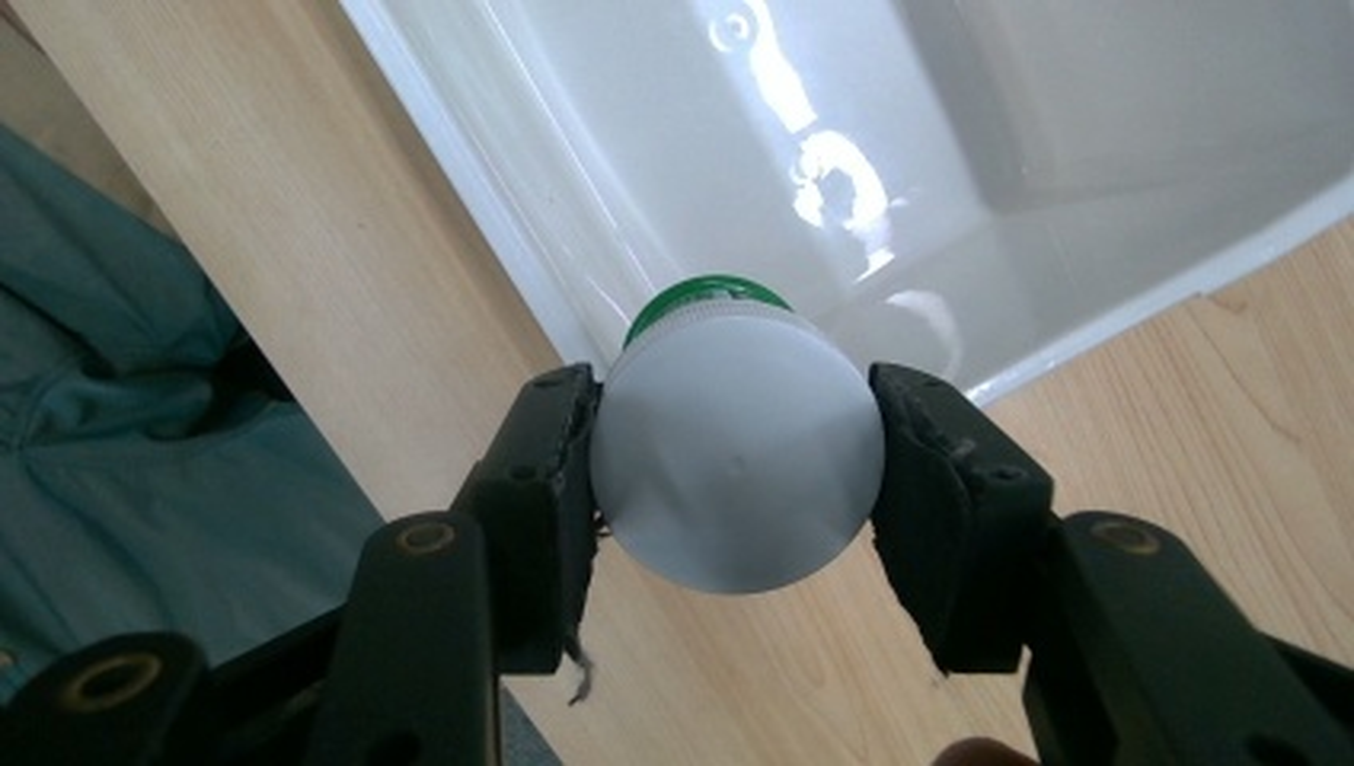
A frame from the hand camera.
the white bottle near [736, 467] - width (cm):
3.9
